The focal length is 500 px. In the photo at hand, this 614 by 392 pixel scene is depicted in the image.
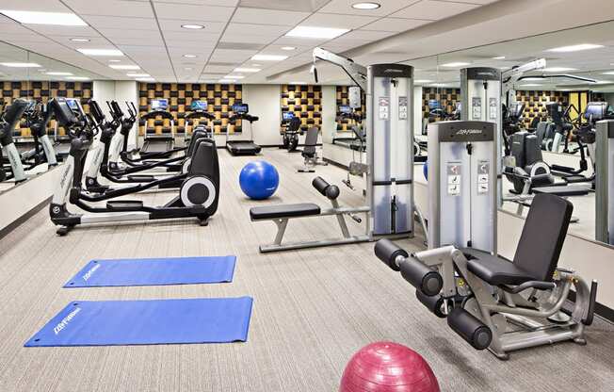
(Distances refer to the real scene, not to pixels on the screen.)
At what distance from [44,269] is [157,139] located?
10.6 meters

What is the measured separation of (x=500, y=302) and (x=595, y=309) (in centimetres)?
80

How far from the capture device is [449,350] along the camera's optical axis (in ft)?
8.96

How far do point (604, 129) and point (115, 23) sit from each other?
15.1 ft

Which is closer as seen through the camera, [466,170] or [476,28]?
[466,170]

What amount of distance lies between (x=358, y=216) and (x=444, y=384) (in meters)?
3.77

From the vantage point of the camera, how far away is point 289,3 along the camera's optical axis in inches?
177

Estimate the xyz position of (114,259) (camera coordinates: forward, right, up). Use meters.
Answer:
(4.46, -1.71, -0.57)

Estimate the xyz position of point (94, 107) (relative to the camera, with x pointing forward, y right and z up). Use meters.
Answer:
(6.52, -2.76, 1.15)

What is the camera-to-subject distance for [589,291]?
275cm

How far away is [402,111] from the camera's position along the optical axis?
16.2 ft

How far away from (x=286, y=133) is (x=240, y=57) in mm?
6687

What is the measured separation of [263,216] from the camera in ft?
14.8

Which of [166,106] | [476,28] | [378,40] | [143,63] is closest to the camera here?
[476,28]

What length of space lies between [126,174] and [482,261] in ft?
23.7

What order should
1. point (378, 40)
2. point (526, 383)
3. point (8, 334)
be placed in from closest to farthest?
point (526, 383) < point (8, 334) < point (378, 40)

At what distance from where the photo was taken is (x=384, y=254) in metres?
2.71

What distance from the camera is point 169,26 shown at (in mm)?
5500

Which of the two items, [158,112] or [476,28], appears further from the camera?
[158,112]

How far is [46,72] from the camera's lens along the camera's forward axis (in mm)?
8211

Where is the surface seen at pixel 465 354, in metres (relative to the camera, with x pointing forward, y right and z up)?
(2.67, 0.84, -0.84)

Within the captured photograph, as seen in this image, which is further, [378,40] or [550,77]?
[378,40]

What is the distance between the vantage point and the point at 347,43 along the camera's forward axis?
22.1ft
